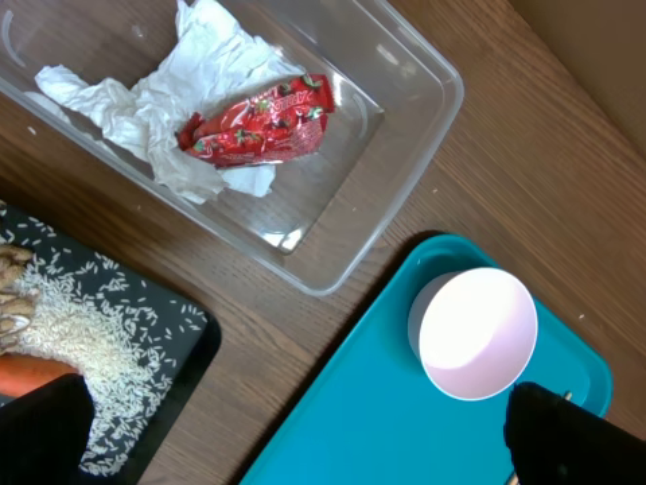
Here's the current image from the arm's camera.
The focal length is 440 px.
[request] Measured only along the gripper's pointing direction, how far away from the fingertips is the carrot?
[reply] 17.4 centimeters
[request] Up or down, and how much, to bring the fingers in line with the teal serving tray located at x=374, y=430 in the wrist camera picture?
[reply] Down: 27.8 centimeters
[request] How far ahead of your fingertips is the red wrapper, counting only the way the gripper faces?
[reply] 24.2 centimeters
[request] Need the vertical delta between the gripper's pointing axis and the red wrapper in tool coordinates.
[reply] Up: 0.8 centimeters
